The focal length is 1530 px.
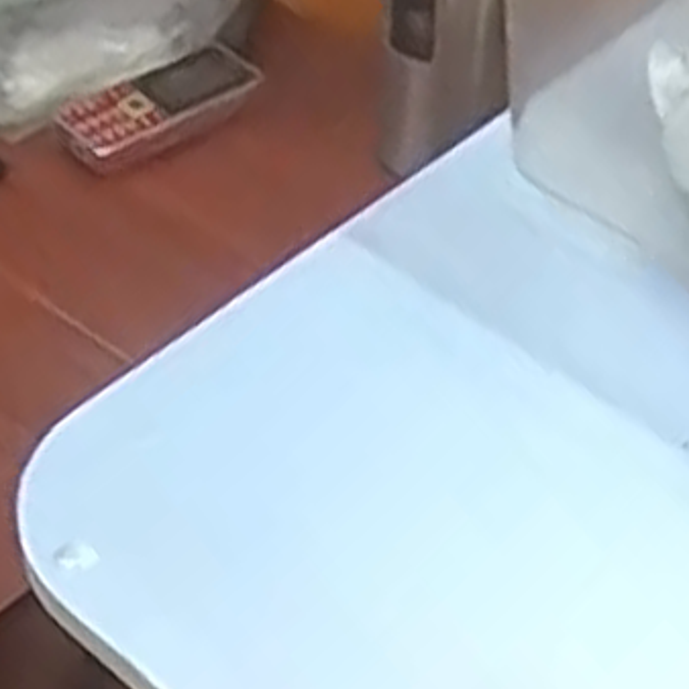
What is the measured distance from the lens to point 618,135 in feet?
1.797

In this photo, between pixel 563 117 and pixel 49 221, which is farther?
pixel 49 221

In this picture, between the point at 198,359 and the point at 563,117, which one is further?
the point at 563,117

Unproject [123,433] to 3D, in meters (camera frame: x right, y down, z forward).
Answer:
(-0.067, 0.027, 0.457)

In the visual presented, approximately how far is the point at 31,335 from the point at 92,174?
4.45 inches

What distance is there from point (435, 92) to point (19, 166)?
9.35 inches

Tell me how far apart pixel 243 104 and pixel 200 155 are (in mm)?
42

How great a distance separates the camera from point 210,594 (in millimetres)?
480

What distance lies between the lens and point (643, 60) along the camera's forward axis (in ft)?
1.879

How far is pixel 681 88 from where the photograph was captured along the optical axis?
1.832 feet

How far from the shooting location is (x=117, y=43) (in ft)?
2.956

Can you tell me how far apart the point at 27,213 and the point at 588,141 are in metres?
0.408

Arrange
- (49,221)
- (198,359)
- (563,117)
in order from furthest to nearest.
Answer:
(49,221), (563,117), (198,359)

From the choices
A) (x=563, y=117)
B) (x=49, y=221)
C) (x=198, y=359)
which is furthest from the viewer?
(x=49, y=221)

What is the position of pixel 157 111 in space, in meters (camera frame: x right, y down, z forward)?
(-0.110, -0.137, 0.898)

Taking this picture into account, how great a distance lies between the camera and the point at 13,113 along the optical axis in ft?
2.914

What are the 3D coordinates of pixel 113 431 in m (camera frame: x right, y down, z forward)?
(-0.070, 0.026, 0.457)

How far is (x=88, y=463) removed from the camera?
45.4cm

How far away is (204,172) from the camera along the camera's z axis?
90.3 centimetres

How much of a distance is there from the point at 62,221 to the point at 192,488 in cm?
42.9

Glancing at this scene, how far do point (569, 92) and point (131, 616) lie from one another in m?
0.251

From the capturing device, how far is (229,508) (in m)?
0.473
